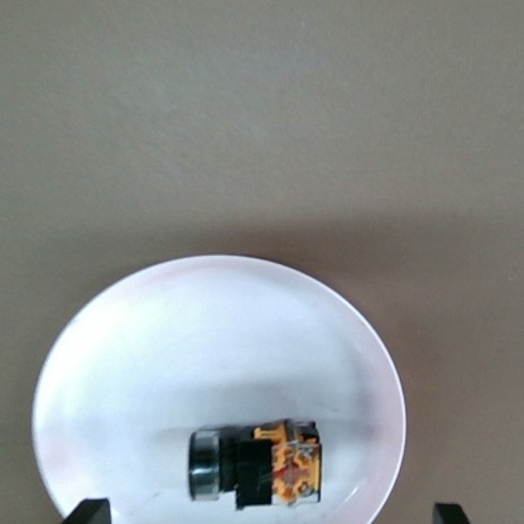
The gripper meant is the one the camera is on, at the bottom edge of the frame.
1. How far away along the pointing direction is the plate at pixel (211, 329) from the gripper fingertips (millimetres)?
117
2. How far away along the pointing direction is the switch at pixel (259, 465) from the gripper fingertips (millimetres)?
100
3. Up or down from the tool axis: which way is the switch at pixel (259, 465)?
down
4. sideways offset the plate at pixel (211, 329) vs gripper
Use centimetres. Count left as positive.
3.9
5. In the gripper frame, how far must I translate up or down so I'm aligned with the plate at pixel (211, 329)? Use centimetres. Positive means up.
4.0
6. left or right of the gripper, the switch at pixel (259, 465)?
left
